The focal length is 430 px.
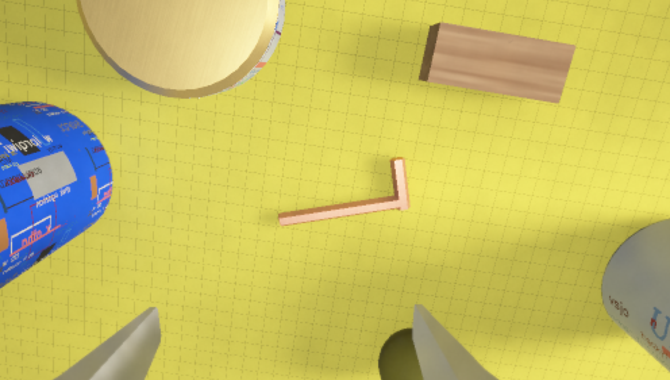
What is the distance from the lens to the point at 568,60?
0.637 feet

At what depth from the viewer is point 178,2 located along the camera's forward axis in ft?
0.561

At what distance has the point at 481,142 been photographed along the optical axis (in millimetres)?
225

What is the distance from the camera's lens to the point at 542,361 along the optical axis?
0.264 meters

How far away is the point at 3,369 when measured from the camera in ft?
0.856

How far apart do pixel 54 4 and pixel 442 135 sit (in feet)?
0.665

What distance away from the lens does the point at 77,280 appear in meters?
0.244

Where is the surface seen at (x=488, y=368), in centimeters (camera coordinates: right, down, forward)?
(9.2, 10.8, 26.5)

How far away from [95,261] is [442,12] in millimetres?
230

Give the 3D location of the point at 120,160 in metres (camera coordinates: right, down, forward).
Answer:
(-0.115, -0.016, 0.225)

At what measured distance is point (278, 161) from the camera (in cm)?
22.6

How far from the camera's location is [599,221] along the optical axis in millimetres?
239
